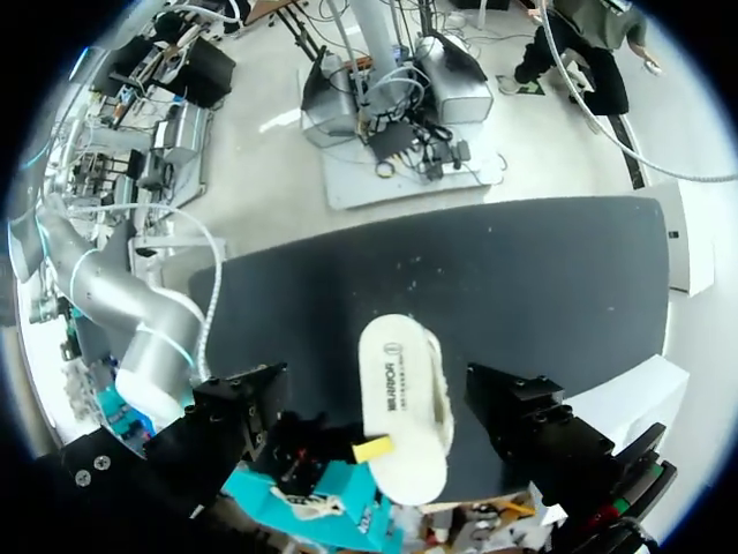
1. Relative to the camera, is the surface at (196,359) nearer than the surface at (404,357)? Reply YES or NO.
NO.
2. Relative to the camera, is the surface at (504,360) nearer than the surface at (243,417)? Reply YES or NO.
NO.
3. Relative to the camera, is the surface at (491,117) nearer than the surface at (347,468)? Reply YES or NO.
NO.
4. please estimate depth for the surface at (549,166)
It's roughly 87.2 centimetres from the lens.
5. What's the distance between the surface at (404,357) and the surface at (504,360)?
~24.8 centimetres
